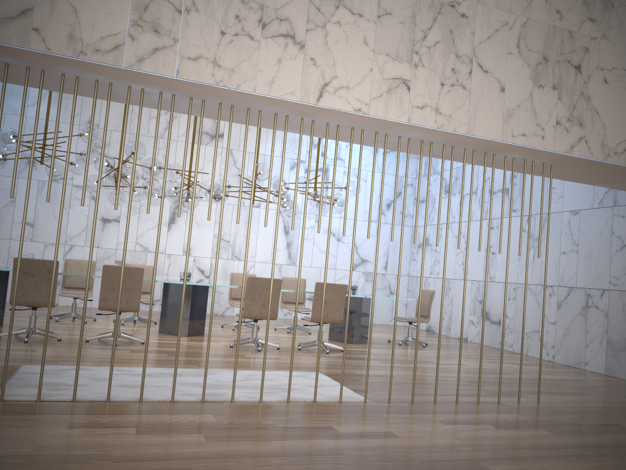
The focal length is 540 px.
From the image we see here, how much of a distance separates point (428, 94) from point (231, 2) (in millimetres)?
1862

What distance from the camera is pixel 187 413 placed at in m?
4.02

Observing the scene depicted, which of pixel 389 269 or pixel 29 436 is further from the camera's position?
pixel 389 269

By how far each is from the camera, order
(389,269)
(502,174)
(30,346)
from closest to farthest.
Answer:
(30,346), (502,174), (389,269)

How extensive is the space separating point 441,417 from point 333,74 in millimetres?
3019

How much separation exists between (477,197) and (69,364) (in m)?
8.63

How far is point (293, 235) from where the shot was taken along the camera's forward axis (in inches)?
502

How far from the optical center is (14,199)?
10856 millimetres

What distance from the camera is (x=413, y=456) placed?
11.4 ft

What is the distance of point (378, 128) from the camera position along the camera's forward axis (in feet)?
16.5

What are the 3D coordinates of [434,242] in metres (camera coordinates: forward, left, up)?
(12.74, -2.87, -0.17)

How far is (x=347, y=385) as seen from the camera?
554cm

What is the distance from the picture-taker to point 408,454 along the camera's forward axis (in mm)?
3518

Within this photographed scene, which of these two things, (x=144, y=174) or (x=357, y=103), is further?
(x=144, y=174)

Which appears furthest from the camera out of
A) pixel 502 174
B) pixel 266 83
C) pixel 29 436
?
pixel 502 174

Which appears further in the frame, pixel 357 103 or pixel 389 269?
pixel 389 269

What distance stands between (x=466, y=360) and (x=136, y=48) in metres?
6.49

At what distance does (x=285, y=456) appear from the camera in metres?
3.28

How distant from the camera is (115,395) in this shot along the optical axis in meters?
4.25

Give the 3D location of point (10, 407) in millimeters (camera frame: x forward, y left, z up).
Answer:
(3782, 2113, -1201)

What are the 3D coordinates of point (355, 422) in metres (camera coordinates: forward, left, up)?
(4.17, -0.33, -1.44)

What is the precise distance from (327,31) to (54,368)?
3942 millimetres

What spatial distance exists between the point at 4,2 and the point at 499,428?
4.88 meters
